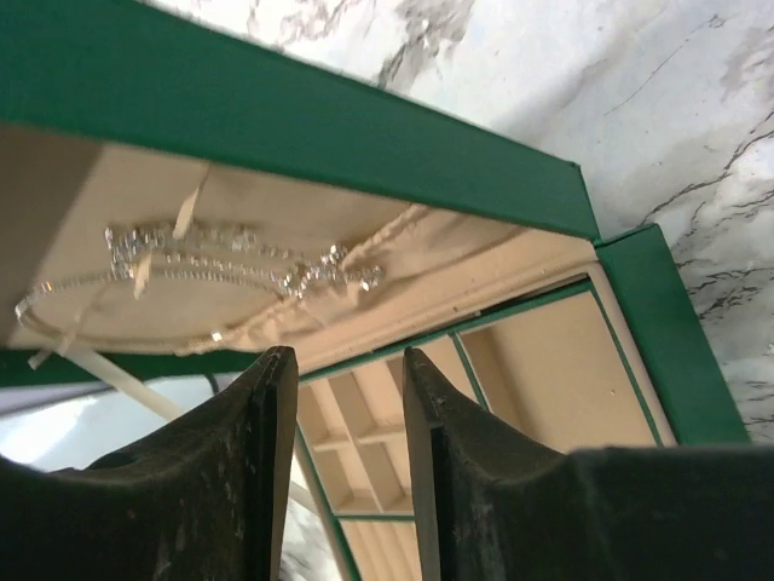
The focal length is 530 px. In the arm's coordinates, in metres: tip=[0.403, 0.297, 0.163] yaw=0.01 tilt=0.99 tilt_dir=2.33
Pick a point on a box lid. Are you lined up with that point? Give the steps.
Box lid: at (98, 69)
Spot straight below the gripper: (507, 309)
Offset right in the picture ≈ 0.009 m (measured parallel to the ground, though from here the point appears left of the landing spot)
Offset up in the picture ≈ 0.069 m
Picture right, in the arm's axes = (cos(yaw), sin(yaw)) = (cos(0.01), sin(0.01)) = (1.000, 0.010)
Picture up, in the arm's axes = (-sin(yaw), cos(yaw)) = (-0.010, 1.000)
Move = offset right × picture right + offset up × picture up = 0.009 × (1.000, 0.010) + 0.069 × (-0.010, 1.000) = (0.008, 0.069) m
New position = tip + move = (0.403, 0.297) + (0.008, 0.069) = (0.411, 0.366) m
Length of the move = √(0.008² + 0.069²) = 0.069 m
Lined up (within 0.02 m)? 0.069 ≥ 0.02, so no
